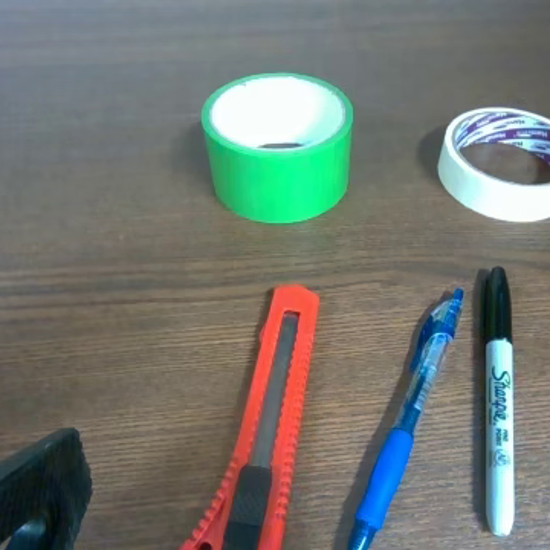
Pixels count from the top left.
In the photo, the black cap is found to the right of the gripper.
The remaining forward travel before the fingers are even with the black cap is 14 cm.
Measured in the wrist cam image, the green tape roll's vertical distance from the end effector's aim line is 3 cm up.
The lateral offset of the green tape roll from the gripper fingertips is 3 cm left.
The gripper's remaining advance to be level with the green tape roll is 28 cm.
